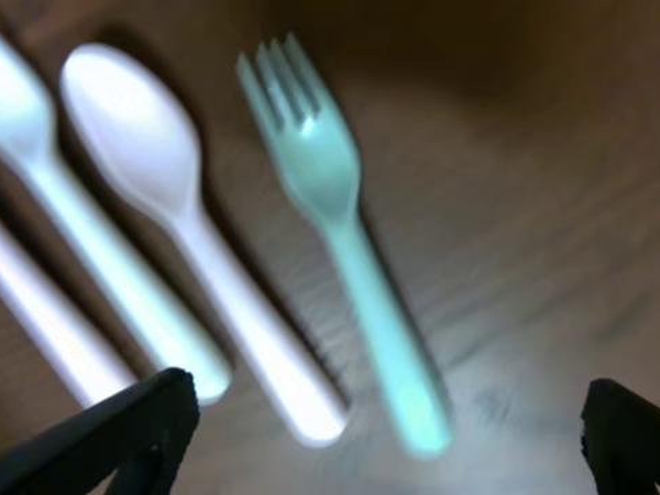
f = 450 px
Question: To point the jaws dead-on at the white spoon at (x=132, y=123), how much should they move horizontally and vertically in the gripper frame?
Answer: left 8.3 centimeters and up 4.7 centimeters

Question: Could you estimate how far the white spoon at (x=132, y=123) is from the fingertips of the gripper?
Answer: 12.2 centimeters

